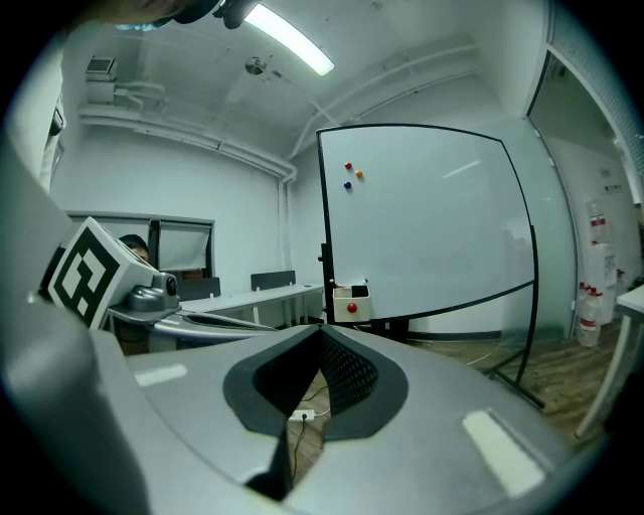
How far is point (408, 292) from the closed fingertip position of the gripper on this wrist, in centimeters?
55.2

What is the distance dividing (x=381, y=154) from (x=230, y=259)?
218.5cm

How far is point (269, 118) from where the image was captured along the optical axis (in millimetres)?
2012

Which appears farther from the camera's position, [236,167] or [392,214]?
[236,167]

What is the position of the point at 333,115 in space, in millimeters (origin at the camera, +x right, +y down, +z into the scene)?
(173, -2146, 1895)

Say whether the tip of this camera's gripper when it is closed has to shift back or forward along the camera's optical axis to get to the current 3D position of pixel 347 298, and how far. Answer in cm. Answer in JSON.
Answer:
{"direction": "forward", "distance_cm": 36.5}

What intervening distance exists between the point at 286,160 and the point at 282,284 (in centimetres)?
225.6

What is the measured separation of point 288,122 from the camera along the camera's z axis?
2.198 meters

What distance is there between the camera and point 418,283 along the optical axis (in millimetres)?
529

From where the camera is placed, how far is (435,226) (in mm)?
532

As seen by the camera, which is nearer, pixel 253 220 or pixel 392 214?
pixel 392 214

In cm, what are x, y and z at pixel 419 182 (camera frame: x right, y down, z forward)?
(41.2, -29.9, 55.3)

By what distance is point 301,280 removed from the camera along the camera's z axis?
8.862 ft

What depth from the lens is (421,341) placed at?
149.7 cm

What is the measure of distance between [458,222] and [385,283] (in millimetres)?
419

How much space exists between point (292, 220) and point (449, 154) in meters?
2.600

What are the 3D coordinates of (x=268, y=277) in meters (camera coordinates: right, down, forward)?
(-0.826, 0.374, 2.224)

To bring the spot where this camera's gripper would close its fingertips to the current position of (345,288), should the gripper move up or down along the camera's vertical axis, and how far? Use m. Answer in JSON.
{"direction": "down", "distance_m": 0.073}

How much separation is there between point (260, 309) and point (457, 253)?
7.797 feet

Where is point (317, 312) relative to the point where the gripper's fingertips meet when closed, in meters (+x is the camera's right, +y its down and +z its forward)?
(-0.081, 0.999, 2.461)

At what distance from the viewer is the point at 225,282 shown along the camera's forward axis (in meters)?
1.898

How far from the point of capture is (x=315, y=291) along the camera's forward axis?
6.954 ft

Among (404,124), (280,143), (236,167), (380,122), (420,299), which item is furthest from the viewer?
(280,143)

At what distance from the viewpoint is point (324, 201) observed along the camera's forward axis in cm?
60.9

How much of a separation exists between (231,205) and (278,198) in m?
0.918

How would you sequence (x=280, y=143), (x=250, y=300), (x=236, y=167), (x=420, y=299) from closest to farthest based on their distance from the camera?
(x=420, y=299) → (x=250, y=300) → (x=236, y=167) → (x=280, y=143)

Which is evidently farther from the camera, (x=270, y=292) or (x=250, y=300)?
(x=270, y=292)
